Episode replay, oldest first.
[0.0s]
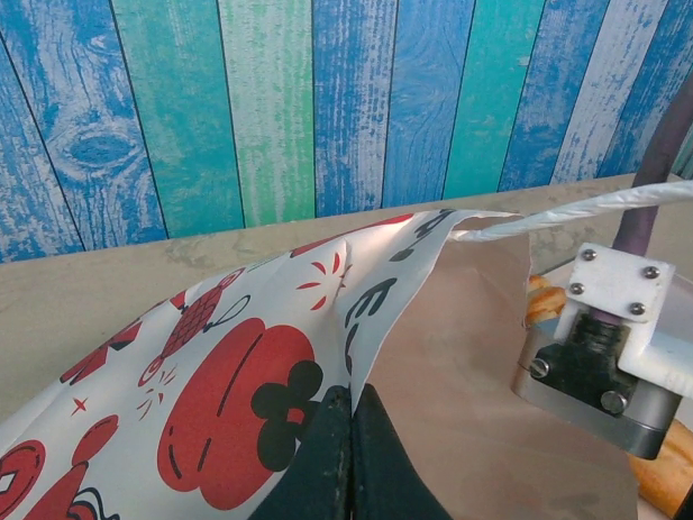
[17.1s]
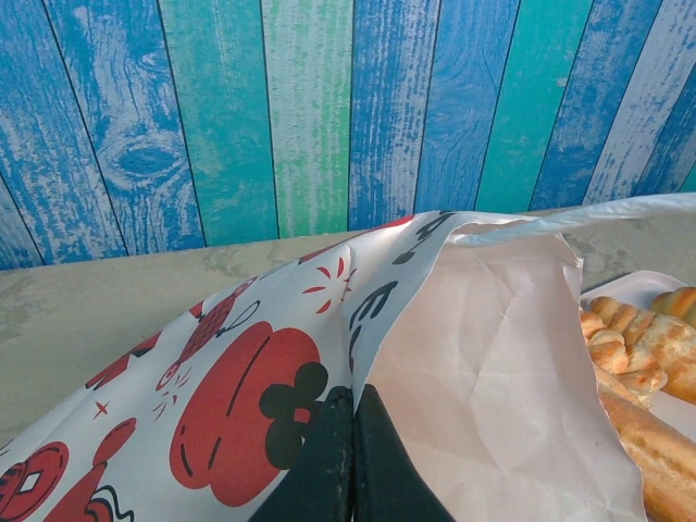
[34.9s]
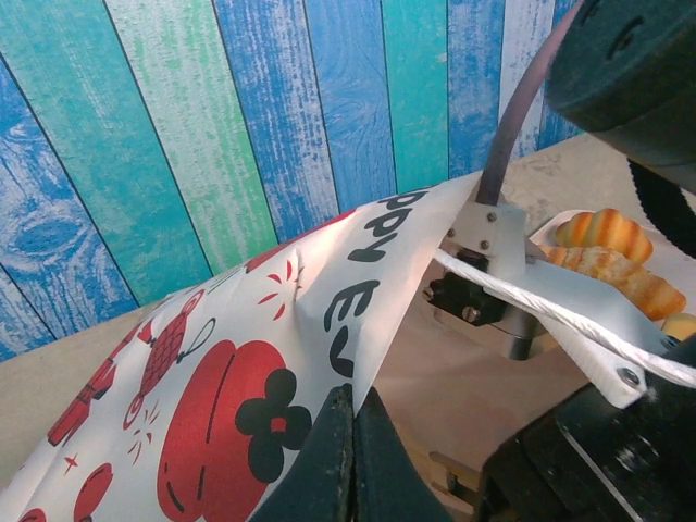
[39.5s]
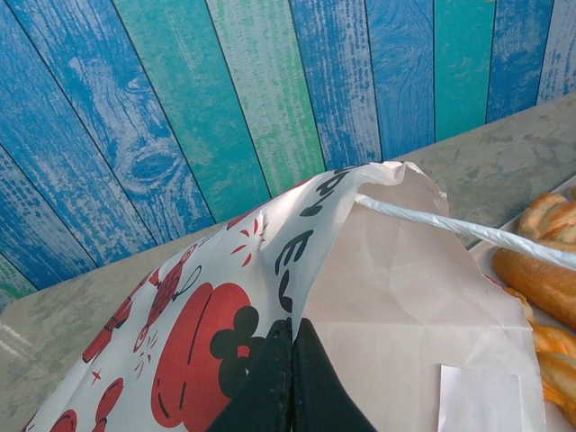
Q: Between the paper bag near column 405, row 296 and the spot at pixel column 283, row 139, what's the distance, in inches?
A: The straight-line distance between the paper bag near column 405, row 296 and the spot at pixel column 283, row 139 is 14.4 inches.
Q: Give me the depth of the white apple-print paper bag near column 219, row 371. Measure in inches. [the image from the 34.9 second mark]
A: From the look of it, the white apple-print paper bag near column 219, row 371 is 5.8 inches from the camera.
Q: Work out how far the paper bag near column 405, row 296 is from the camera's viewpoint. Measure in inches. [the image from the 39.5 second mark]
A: Measured from the camera, the paper bag near column 405, row 296 is 7.2 inches away.
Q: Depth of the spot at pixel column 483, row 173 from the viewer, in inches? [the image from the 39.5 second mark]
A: Seen from the camera, the spot at pixel column 483, row 173 lies at a depth of 18.6 inches.
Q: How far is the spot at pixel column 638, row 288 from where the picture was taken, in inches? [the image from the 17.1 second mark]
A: The spot at pixel column 638, row 288 has a depth from the camera of 19.2 inches.
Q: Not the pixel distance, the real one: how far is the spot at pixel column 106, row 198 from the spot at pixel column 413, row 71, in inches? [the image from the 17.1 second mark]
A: The real-world distance between the spot at pixel column 106, row 198 and the spot at pixel column 413, row 71 is approximately 15.1 inches.
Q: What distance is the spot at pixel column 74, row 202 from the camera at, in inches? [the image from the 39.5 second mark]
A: The spot at pixel column 74, row 202 has a depth from the camera of 18.7 inches.
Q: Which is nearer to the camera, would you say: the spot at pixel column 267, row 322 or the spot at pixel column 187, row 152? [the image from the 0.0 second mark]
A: Of the spot at pixel column 267, row 322 and the spot at pixel column 187, row 152, the camera is closer to the spot at pixel column 267, row 322.
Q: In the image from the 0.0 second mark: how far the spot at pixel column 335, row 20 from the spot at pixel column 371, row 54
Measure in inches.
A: The estimated distance from the spot at pixel column 371, row 54 to the spot at pixel column 335, row 20 is 2.2 inches.
